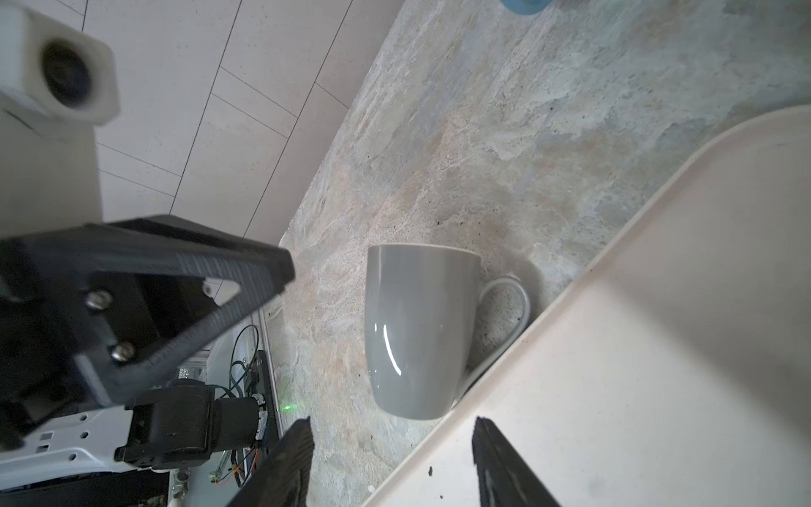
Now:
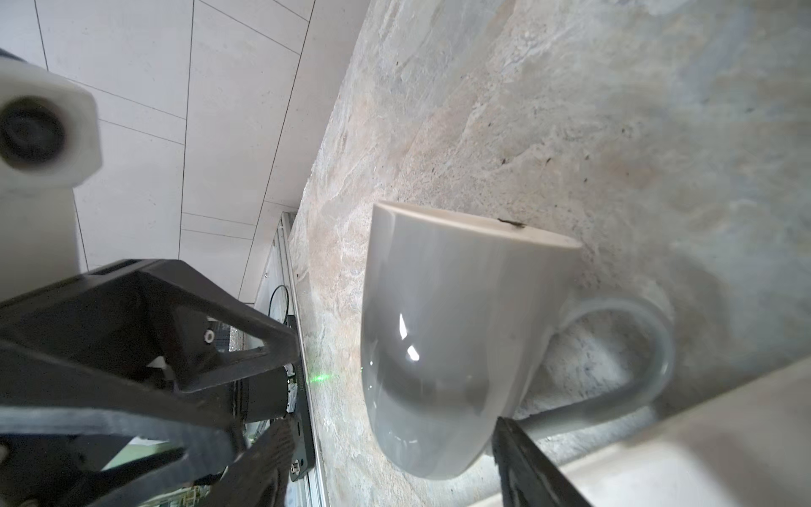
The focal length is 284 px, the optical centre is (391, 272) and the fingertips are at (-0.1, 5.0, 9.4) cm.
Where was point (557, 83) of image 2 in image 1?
[464, 183]
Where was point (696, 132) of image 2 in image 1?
[520, 213]
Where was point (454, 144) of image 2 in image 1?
[408, 211]
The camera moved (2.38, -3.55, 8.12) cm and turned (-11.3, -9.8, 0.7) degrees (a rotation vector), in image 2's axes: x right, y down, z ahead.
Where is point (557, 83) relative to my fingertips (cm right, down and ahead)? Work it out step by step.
Match in image 1: (464, 183)
Lens distortion: small
Without the rotation = (464, 183) rotated by (11.3, 9.8, -0.7) degrees = (527, 106)
Parallax in x = 527 - 557 = -30 px
Pixels from centre = 527 - 391 = 136 px
Depth = (focal length × move right - pixels from centre × move ahead) / parallax = (284 × 2.38 - 136 × 8.12) / (-30) = (675.92 - 1104.32) / (-30) = -428.4 / (-30) = 14.3 cm
Right of the camera ≈ 8.4 cm
Down from the camera ≈ -8.9 cm
From the fingertips = (right, down, depth) - fingertips = (8.4, -8.9, 14.3) - (-0.1, 5.0, 9.4) = (8.5, -13.9, 4.9) cm
Is that point where the fingertips would close? no
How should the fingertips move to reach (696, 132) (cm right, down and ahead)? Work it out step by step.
Match in image 1: (520, 213)
Lens distortion: small
Without the rotation = (520, 213) rotated by (11.3, 9.8, -0.7) degrees = (595, 139)
Parallax in x = 595 - 696 = -101 px
Pixels from centre = 595 - 391 = 204 px
Depth = (focal length × move right - pixels from centre × move ahead) / parallax = (284 × 2.38 - 204 × 8.12) / (-101) = (675.92 - 1656.48) / (-101) = -980.56 / (-101) = 9.7 cm
Right of the camera ≈ 10.5 cm
Down from the camera ≈ -4.5 cm
From the fingertips = (right, down, depth) - fingertips = (10.5, -4.5, 9.7) - (-0.1, 5.0, 9.4) = (10.6, -9.5, 0.3) cm
Is that point where the fingertips would close? no
